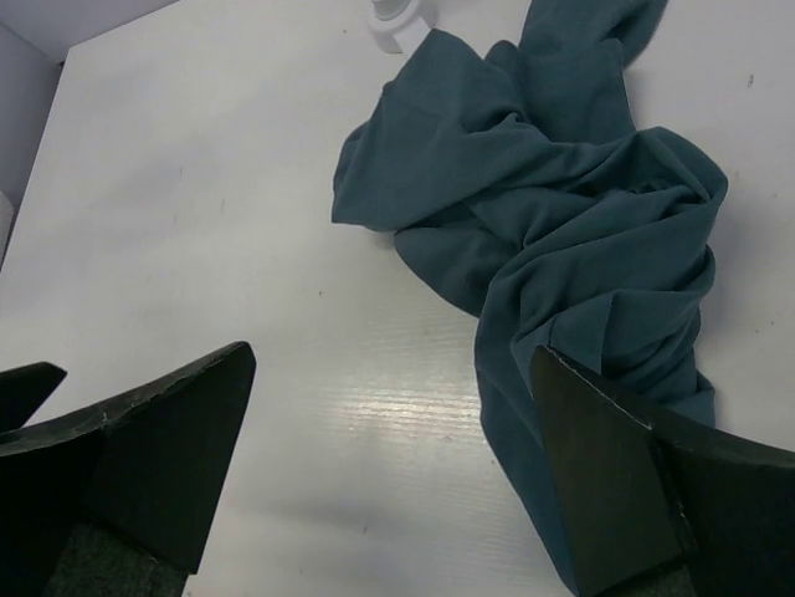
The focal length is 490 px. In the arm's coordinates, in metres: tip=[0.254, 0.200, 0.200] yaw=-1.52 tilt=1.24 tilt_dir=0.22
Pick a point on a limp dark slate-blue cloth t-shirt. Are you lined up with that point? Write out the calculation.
Limp dark slate-blue cloth t-shirt: pixel (559, 220)
Where the gripper would land if lowered vertically: (511, 405)
Gap right in the image: about 0.039 m
Gap up in the image: about 0.092 m
Image right, in the arm's axes = (cos(yaw), sin(yaw)) = (cos(-1.52), sin(-1.52)) = (0.051, -0.999)
Image up, in the arm's axes = (-sin(yaw), cos(yaw)) = (0.999, 0.051)
Move = gap right * image right + gap up * image up = 0.039 * (0.051, -0.999) + 0.092 * (0.999, 0.051) = (0.094, -0.034) m
Goal = tip + move = (0.254, 0.200) + (0.094, -0.034) = (0.348, 0.166) m
Length of the move = sqrt(0.094^2 + (-0.034)^2) = 0.100 m
Lined up (within 0.02 m)? 0.100 >= 0.02, so no
